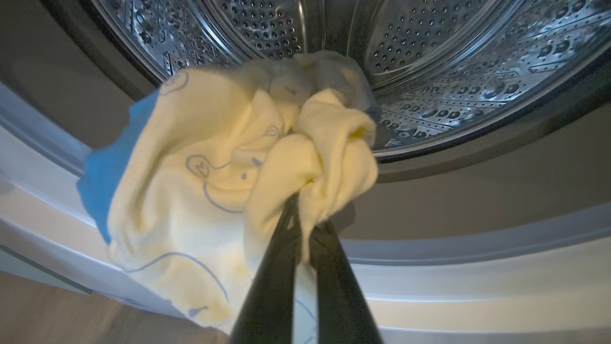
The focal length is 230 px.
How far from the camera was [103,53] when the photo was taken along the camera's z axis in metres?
0.142

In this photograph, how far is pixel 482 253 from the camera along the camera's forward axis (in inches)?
4.73

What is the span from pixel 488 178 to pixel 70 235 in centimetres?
27.4

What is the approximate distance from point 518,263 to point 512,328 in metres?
0.066

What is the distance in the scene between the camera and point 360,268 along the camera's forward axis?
0.525 ft

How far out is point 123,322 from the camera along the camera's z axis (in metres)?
0.382

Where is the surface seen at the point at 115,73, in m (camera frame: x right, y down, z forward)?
(-0.120, -0.060, 0.145)

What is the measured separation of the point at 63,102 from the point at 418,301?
25.9 centimetres

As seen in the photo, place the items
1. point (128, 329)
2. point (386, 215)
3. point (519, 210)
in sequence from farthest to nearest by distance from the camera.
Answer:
point (128, 329)
point (386, 215)
point (519, 210)

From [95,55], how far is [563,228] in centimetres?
26.1

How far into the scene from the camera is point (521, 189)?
11.3 cm

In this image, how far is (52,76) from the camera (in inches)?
4.28

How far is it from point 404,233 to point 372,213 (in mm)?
23

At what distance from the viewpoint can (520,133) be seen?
0.440ft

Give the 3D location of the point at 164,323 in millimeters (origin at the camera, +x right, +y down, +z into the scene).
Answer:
(-231, 258, 379)

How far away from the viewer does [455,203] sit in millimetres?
131

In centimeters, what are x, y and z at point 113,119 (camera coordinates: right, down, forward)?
(-10.8, -2.7, 13.0)

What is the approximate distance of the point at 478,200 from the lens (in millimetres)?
125

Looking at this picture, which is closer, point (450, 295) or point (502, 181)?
point (502, 181)

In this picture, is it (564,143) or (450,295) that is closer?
(564,143)

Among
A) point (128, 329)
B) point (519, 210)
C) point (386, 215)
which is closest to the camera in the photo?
point (519, 210)

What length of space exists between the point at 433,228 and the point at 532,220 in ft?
0.139
